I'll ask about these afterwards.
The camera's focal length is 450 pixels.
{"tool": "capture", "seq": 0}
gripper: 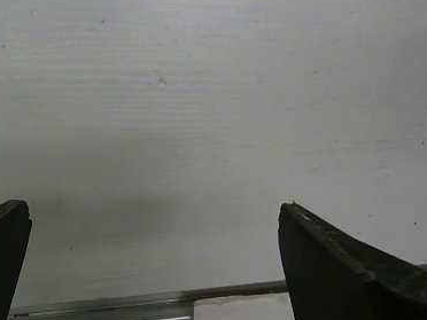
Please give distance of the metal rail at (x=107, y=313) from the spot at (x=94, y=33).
approximately 170 mm
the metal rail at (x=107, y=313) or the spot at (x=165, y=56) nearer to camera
the spot at (x=165, y=56)
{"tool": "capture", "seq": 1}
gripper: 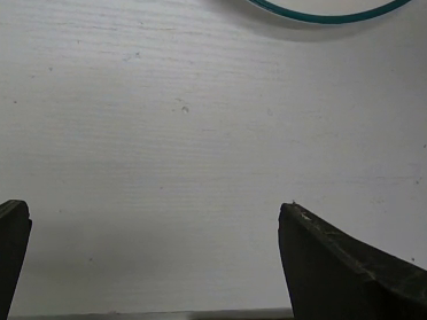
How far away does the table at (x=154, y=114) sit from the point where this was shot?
approximately 266 mm
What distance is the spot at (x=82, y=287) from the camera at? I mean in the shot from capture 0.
approximately 265 mm
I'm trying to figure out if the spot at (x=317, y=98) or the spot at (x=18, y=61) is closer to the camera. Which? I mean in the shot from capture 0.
the spot at (x=18, y=61)
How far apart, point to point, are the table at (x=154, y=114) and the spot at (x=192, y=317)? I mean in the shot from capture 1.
approximately 137 mm
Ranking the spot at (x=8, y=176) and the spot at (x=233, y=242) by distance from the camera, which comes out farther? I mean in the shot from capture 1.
the spot at (x=233, y=242)
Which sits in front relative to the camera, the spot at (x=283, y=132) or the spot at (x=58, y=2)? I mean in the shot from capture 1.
the spot at (x=58, y=2)
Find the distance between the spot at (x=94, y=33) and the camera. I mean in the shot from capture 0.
approximately 220 mm
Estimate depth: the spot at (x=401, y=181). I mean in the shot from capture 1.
approximately 317 mm
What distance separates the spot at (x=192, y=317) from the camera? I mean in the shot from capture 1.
approximately 298 mm
